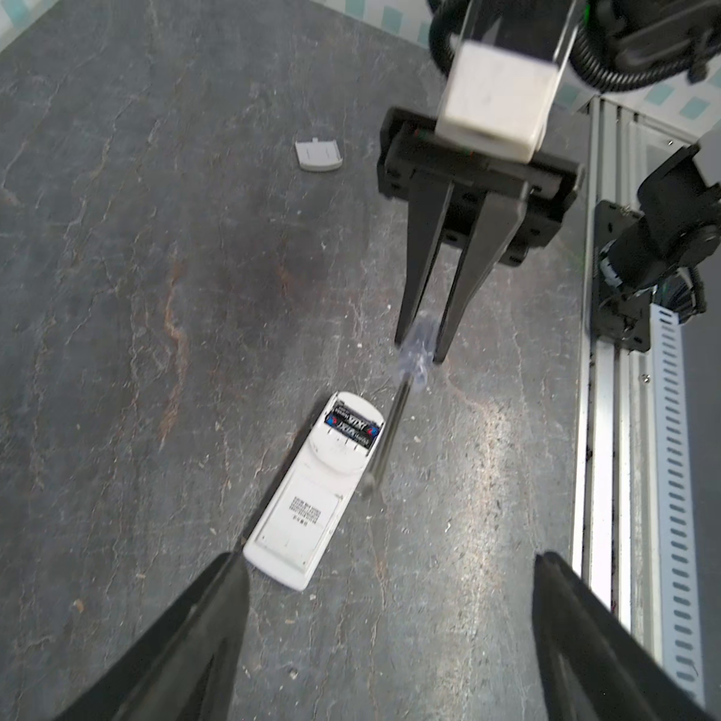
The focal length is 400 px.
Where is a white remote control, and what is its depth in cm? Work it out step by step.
Position in the image: (289, 542)
Endpoints: (286, 471), (346, 503)
Size in pixels = sqrt((346 - 286)**2 + (503 - 471)**2) = 68 px
Actual size ~ 5.4 cm
Distance from the camera = focal length * actual size / size in pixels = 400 * 5.4 / 68 = 31.8 cm
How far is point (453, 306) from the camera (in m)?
0.198
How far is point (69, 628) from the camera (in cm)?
27.7
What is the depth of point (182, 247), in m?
0.398
